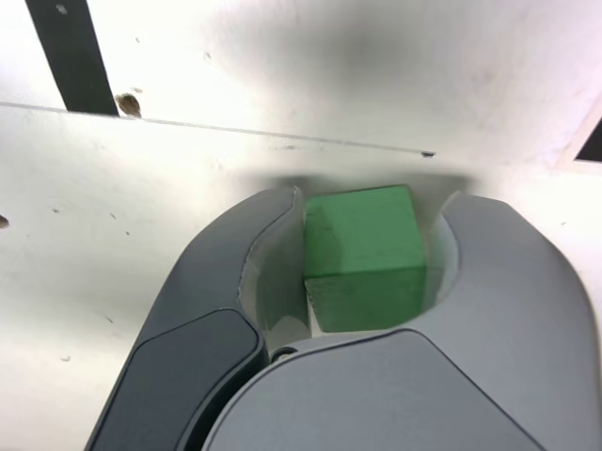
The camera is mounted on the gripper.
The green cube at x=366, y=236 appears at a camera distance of 12.5 cm.
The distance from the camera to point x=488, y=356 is 5.7 cm.
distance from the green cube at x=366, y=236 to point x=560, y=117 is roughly 7.6 cm
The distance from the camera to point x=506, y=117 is 12.4 cm.
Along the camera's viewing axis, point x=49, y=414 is 34.1 cm out.
